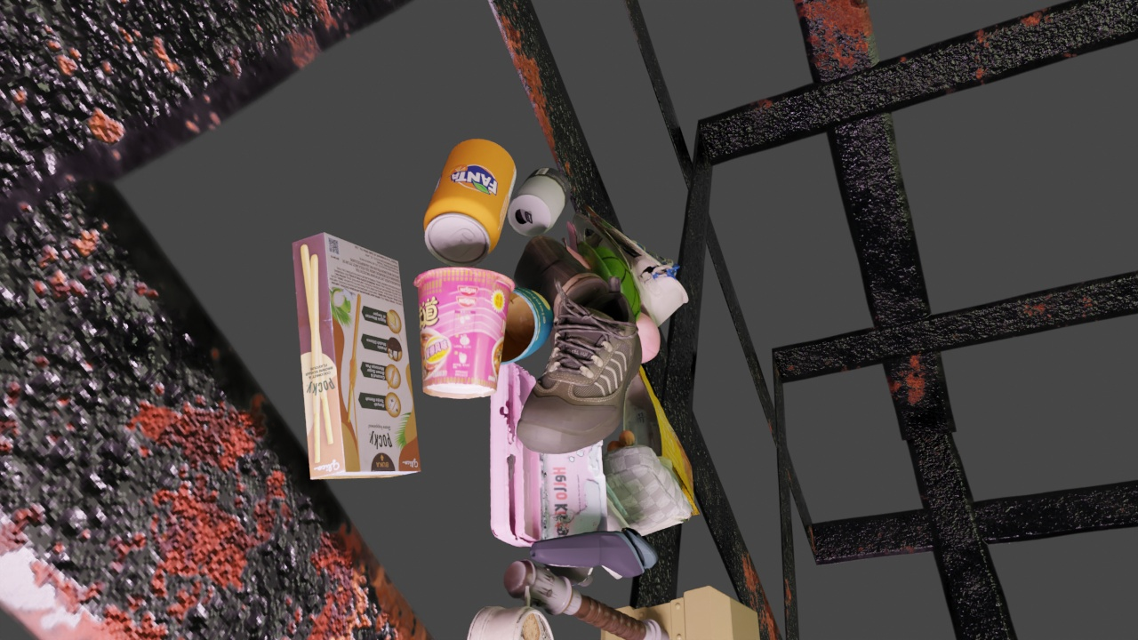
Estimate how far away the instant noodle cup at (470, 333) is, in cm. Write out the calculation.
Edge pixels: (463, 267), (463, 399)
True span ≈ 12.7 cm
Apparent span = 399 - 267 = 132 px
Focal length ≈ 820 px
Depth = focal length * true span / apparent span = 820 * 12.7 / 132 = 78.9 cm
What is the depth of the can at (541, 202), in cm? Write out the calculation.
Edge pixels: (557, 170), (520, 234)
True span ≈ 9.9 cm
Apparent span = sqrt((557 - 520)^2 + (234 - 170)^2) = 74 px
Depth = focal length * true span / apparent span = 820 * 9.9 / 74 = 109.7 cm
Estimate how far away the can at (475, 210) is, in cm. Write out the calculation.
Edge pixels: (496, 143), (447, 264)
True span ≈ 14.0 cm
Apparent span = sqrt((496 - 447)^2 + (264 - 143)^2) = 131 px
Depth = focal length * true span / apparent span = 820 * 14.0 / 131 = 87.6 cm
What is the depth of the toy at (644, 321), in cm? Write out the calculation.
Edge pixels: (570, 223), (656, 356)
True span ≈ 21.9 cm
Apparent span = sqrt((656 - 570)^2 + (356 - 223)^2) = 158 px
Depth = focal length * true span / apparent span = 820 * 21.9 / 158 = 113.7 cm
